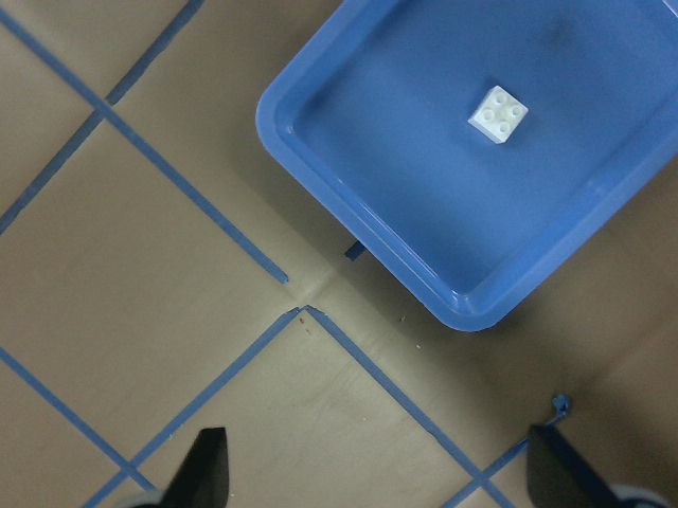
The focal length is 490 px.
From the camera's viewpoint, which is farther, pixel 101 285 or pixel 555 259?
pixel 101 285

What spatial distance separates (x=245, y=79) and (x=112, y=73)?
0.114 meters

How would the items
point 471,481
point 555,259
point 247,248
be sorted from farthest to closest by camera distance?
1. point 471,481
2. point 247,248
3. point 555,259

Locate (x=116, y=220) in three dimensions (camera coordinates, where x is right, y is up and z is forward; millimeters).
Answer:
(-203, 29, 438)

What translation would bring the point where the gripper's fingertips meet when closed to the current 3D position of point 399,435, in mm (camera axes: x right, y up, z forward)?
(41, -114, 303)

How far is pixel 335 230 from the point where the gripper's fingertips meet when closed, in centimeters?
28.5

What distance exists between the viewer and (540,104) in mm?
412

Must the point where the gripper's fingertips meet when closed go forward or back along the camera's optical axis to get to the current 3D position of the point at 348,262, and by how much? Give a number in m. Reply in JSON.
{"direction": "forward", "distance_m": 0.278}

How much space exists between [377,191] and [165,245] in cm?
19.6

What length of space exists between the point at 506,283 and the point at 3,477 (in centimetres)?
51.9

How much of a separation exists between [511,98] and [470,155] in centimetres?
5.4

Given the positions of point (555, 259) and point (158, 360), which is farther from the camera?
point (158, 360)

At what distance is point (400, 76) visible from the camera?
0.411 metres

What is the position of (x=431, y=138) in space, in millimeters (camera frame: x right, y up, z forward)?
(75, 98, 418)

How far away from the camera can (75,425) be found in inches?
18.52

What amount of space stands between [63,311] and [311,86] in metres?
0.306

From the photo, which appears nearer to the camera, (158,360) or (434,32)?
(434,32)

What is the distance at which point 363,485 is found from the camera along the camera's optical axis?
0.472 meters

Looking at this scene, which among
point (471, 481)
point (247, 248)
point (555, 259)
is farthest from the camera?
point (471, 481)

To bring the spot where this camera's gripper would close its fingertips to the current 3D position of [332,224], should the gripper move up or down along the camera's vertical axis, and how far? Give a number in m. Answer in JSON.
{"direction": "up", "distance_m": 0.084}

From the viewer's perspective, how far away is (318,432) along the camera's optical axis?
465 millimetres

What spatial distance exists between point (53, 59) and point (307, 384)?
1.186 ft

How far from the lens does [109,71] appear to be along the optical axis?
0.417 meters

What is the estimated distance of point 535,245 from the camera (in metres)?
0.424

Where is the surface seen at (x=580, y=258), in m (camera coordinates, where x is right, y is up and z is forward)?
(0.209, -0.005, 0.433)

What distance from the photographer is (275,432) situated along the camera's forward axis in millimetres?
466

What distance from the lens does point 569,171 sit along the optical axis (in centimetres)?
42.0
